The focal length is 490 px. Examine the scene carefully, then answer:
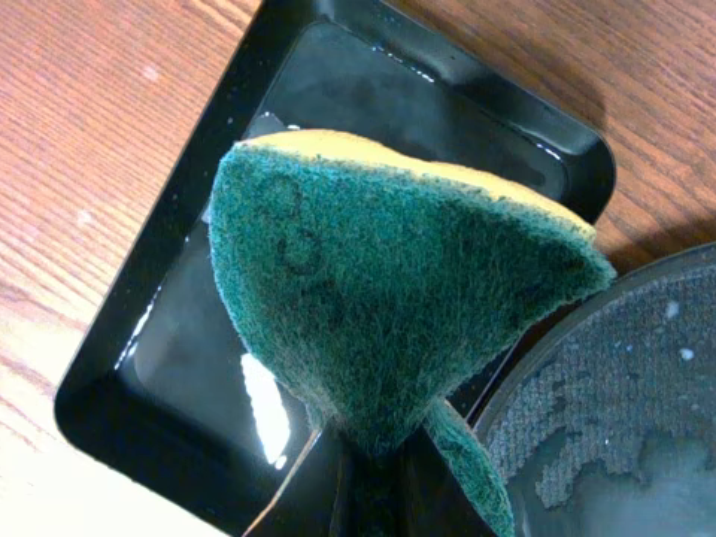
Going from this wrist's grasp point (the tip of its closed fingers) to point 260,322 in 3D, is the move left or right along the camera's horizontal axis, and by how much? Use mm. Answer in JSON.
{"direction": "left", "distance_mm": 19}

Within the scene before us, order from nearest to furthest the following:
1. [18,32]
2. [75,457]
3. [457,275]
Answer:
[457,275] < [18,32] < [75,457]

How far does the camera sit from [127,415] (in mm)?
286

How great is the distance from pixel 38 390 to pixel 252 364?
134mm

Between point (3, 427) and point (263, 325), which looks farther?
point (3, 427)

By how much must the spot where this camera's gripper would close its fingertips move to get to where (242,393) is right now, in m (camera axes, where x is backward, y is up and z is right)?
(-0.193, -0.040, -0.070)

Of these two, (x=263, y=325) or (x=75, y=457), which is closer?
(x=263, y=325)

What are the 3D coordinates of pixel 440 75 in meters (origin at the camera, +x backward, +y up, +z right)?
(-0.257, 0.103, 0.044)

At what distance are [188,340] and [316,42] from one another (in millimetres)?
184

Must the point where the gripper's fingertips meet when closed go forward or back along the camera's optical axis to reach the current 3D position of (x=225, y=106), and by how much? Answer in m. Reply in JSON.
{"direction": "forward", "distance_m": 0.147}

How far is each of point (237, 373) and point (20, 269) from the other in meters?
0.142

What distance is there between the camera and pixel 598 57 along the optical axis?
0.255 m

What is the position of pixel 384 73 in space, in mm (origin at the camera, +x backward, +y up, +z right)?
(-263, 106, 14)

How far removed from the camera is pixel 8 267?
0.290 metres

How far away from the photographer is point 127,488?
29.9cm

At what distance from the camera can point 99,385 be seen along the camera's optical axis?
27.9 centimetres

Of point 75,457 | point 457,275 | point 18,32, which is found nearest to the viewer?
point 457,275

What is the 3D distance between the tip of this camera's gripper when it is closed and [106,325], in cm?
20.8

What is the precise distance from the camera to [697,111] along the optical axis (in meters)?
0.255

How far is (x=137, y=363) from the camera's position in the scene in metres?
0.290

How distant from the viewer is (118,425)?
27.8 cm

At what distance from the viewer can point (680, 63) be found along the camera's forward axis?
25.3 cm

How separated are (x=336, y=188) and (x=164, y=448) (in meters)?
0.263

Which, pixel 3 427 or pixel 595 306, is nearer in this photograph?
pixel 595 306

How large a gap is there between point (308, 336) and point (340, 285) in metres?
0.011

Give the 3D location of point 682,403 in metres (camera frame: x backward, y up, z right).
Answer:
(-0.268, -0.077, 0.185)

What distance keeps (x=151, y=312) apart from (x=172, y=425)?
69mm
